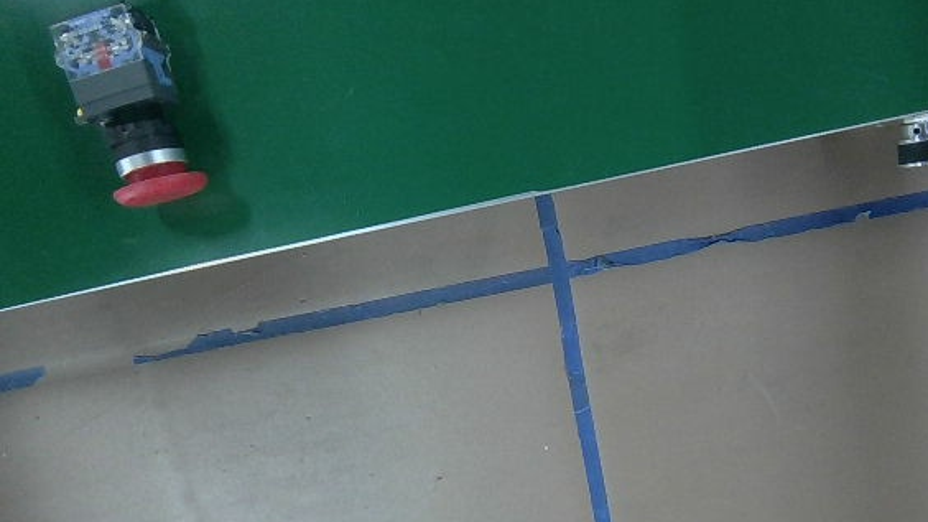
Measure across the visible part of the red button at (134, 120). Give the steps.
Physical size ≈ 8.6 cm
Opposite edges: (96, 10), (163, 202)
Size in pixels = √((163 − 96)² + (202 − 10)²) = 203 px
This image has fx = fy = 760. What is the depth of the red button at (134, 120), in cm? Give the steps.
Depth = focal length × physical size / size in pixels = 760 × 8.6 / 203 = 32.2 cm
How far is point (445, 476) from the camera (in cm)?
46.3
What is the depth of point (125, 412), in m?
0.44
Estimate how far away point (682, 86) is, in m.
0.35
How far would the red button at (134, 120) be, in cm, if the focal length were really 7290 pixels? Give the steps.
Depth = focal length × physical size / size in pixels = 7290 × 8.6 / 203 = 308.8 cm
